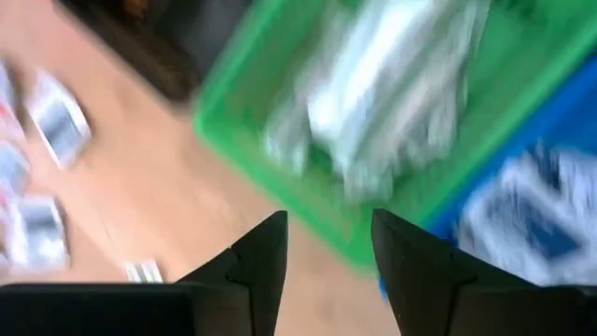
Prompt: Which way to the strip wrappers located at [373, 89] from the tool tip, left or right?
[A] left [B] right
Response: [B]

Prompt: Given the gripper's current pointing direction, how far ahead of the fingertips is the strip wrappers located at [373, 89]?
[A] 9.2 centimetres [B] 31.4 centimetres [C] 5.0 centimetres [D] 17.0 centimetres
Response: [C]

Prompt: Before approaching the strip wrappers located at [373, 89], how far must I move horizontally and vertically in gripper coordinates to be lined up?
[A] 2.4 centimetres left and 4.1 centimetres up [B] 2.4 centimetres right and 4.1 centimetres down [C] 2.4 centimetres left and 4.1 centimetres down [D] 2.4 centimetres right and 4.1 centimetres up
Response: [D]

